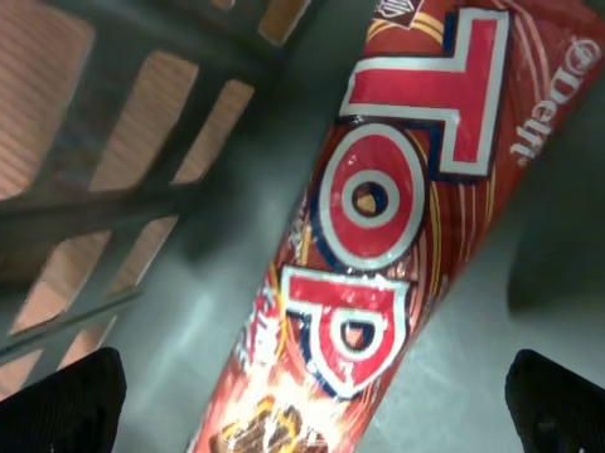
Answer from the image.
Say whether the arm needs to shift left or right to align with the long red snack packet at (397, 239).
right
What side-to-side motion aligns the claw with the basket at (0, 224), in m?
left: 0.042 m
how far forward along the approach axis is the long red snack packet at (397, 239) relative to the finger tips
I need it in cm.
1.0 cm
